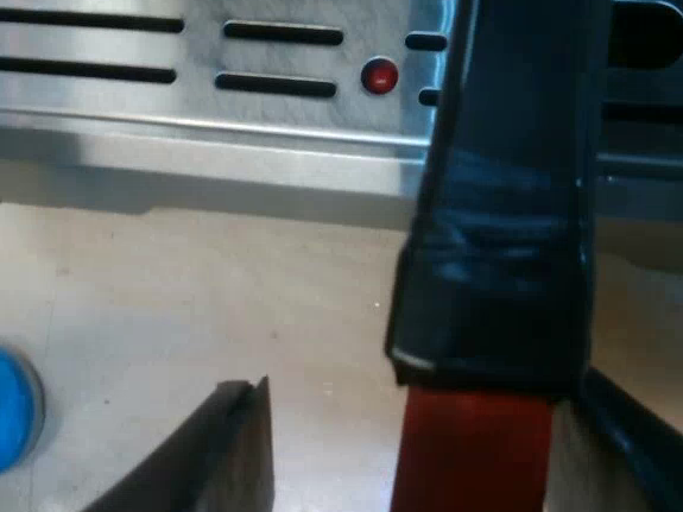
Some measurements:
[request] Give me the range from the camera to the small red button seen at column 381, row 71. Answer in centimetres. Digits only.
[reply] 21.0
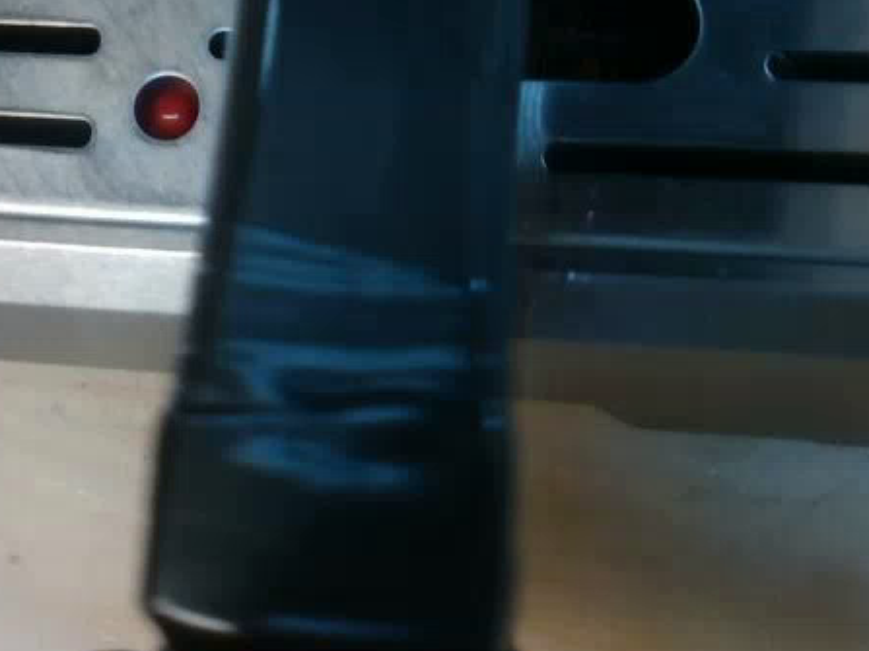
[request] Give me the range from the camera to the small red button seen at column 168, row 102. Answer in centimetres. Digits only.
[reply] 19.6
